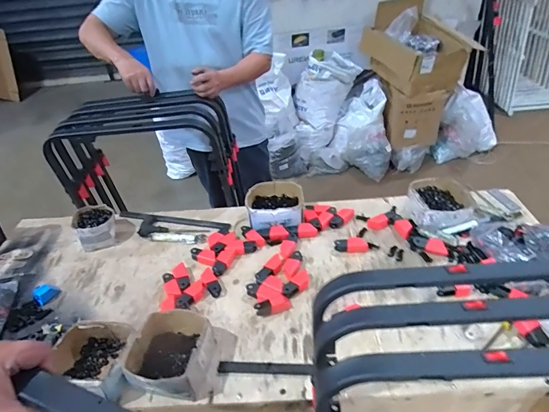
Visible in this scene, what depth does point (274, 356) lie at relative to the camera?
2.625 feet

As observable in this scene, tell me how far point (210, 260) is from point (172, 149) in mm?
1883

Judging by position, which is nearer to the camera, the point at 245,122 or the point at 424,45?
the point at 245,122

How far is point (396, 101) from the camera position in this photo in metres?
2.709

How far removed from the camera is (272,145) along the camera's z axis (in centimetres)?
262.5

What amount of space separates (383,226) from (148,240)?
0.695 m

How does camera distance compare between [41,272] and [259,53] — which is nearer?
[41,272]

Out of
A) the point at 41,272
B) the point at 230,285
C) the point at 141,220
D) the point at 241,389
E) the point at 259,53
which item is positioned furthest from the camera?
the point at 259,53

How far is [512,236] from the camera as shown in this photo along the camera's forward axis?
0.998 metres

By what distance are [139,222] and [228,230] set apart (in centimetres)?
29.9

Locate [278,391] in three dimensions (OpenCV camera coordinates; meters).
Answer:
(0.008, 0.365, 0.743)

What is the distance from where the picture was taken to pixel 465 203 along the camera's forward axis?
3.626 feet

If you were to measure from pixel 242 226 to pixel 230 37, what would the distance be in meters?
0.667

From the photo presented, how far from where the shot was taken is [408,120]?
8.721ft

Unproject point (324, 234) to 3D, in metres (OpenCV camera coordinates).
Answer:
(0.143, 0.082, 1.086)

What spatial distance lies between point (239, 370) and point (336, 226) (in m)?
0.507

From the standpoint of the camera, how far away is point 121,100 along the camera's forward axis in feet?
4.071

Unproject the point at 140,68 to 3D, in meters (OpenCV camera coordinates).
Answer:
(-0.398, -0.410, 1.125)

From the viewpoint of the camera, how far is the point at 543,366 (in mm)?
414

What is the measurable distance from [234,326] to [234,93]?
2.913 feet

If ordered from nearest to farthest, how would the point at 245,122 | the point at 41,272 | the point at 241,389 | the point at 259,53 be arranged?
the point at 241,389 → the point at 41,272 → the point at 259,53 → the point at 245,122

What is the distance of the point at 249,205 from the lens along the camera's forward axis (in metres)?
1.137

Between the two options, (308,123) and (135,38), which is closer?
(135,38)
